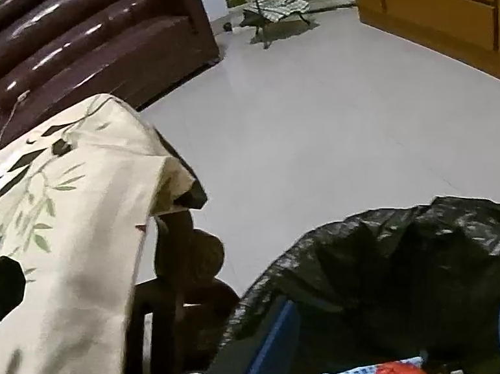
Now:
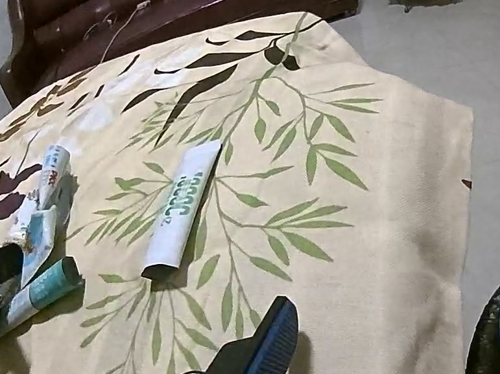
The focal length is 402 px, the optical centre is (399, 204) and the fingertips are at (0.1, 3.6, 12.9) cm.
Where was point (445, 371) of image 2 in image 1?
out of view
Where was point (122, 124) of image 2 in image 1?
out of view
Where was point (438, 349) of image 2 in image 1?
[90, 363]
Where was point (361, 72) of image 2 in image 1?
[84, 151]
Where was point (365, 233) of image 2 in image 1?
[41, 284]
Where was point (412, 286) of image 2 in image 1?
[61, 318]
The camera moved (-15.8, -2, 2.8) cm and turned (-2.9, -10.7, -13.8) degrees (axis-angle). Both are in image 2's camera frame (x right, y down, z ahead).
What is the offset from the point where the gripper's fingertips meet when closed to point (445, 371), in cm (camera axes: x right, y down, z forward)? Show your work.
Same point in image 1: out of view, so can't triangulate
Depth by eye ≈ 14.4 cm
Right of the camera ≈ 1.8 cm
Down from the camera ≈ 6.4 cm
Offset = (right, down, depth) − fingertips = (1.8, 6.4, 14.4) − (0.1, 3.6, 12.9) = (1.7, 2.8, 1.5) cm
Between the fingers? no
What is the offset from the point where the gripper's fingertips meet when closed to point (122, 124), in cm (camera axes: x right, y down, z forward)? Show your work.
Same point in image 1: out of view, so can't triangulate
Depth by eye ≈ 25.1 cm
Right of the camera ≈ -21.4 cm
Down from the camera ≈ -6.2 cm
Offset = (right, down, depth) − fingertips = (-21.4, -6.2, 25.1) − (0.1, 3.6, 12.9) = (-21.5, -9.8, 12.2) cm
Between the fingers? no
